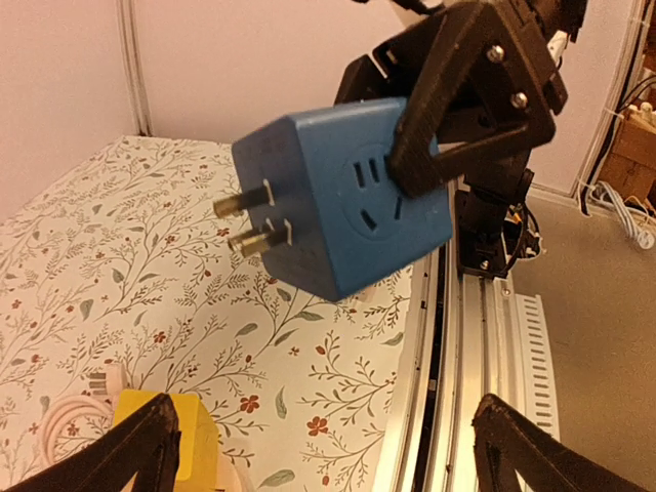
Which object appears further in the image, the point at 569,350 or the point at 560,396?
the point at 569,350

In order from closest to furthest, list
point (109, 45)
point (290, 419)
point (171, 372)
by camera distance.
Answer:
point (290, 419) < point (171, 372) < point (109, 45)

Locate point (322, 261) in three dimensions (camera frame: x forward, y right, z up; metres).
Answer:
(0.106, -0.001, -0.007)

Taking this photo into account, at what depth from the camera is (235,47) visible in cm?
62.4

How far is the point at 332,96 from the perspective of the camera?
0.639m

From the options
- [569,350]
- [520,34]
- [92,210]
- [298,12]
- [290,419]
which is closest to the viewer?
[520,34]

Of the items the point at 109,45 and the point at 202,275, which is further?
the point at 109,45

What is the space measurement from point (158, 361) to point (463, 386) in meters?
0.299

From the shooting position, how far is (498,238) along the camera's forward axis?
458mm

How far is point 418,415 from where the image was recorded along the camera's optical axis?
0.919ft

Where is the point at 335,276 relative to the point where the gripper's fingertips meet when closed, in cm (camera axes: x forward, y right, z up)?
(1.3, 0.3, 4.2)

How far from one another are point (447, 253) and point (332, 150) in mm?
392

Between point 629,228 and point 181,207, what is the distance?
2.607 feet

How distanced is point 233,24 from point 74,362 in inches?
25.27

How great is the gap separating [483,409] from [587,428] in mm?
303

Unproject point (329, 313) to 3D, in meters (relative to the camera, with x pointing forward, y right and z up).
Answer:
(0.368, 0.005, -0.078)

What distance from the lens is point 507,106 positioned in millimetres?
120

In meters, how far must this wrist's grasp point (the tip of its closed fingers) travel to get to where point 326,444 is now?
0.202

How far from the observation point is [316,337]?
0.342 m

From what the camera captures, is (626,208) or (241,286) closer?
(241,286)

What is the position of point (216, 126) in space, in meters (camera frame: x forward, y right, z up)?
(0.752, -0.250, 0.262)

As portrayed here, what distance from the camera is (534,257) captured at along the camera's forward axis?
1.464ft

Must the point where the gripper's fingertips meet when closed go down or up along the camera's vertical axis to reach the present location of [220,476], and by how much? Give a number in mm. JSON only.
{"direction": "down", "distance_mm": 117}

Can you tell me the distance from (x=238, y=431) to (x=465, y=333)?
0.816ft

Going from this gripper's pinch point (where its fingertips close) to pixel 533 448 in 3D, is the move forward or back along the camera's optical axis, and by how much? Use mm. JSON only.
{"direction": "back", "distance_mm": 32}

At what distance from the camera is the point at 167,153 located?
0.657 metres

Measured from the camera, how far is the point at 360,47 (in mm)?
566
